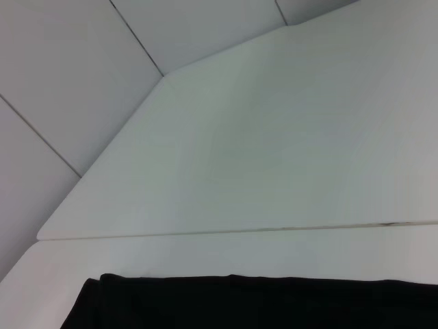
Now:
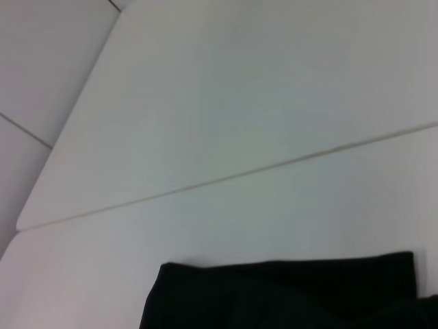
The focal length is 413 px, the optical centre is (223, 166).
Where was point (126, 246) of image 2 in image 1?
[119, 270]
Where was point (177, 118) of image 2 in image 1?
[183, 177]
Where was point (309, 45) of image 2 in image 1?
[288, 146]
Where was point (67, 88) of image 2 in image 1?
[105, 131]
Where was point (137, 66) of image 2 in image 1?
[165, 126]
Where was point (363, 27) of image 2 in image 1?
[326, 142]
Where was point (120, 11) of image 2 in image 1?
[162, 76]
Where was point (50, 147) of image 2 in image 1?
[79, 177]
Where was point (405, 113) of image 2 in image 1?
[331, 213]
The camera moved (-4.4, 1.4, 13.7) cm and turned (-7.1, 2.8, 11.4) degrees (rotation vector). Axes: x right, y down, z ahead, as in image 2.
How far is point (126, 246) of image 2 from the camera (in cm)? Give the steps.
Same point in image 1: (119, 270)
Lens distortion: small
With the camera's turn undone = (119, 270) rotated by (7.1, -2.8, -11.4) degrees = (118, 238)
Shift in x = 118 - 126 = -8 px, too small to triangulate
Depth ≈ 46.5 cm
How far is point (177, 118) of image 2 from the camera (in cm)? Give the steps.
Same point in image 1: (183, 177)
Lens distortion: small
With the camera's turn undone = (183, 177) rotated by (7.1, -2.8, -11.4) degrees = (160, 136)
Shift in y = 136 - 118 = 18 px
Pixels from centre = 136 - 166 = -30 px
Depth = (focal length · move down - pixels from centre · move ahead) / shift = (413 · 1.4 - (-30) · 13.7) / 18 = (578.2 - (-411)) / 18 = 989.2 / 18 = 55.0 cm
